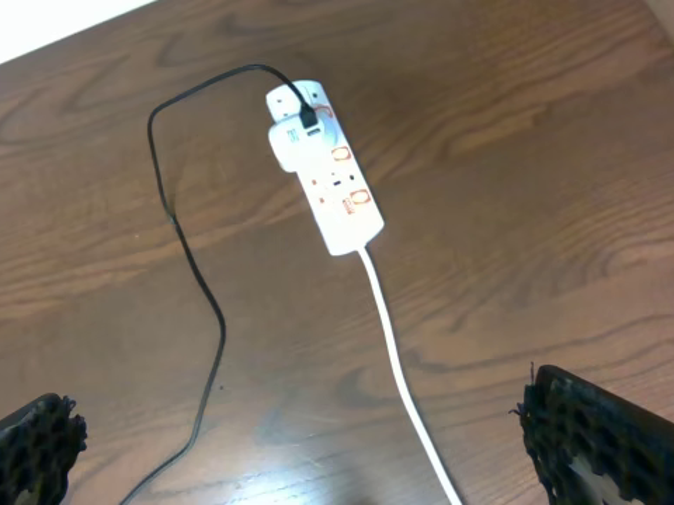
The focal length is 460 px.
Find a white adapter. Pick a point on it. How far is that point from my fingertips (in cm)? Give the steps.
Where the fingertips would meet: pixel (282, 417), depth ~ 9.5 cm
White adapter: pixel (311, 149), depth ~ 47.3 cm
Ahead = object depth - fingertip depth = 47.3 - 9.5 = 37.8 cm
Right of the fingertips ~ 2.9 cm
Down from the fingertips ~ -14.0 cm
Distance = sqrt(ahead**2 + right**2 + down**2) = sqrt(37.8**2 + 2.9**2 + (-14.0)**2) = 40.4 cm
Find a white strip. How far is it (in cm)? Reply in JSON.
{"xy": [364, 253], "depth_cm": 49.1}
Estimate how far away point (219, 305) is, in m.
0.505
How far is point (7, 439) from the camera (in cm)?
7.4
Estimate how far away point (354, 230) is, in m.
0.478
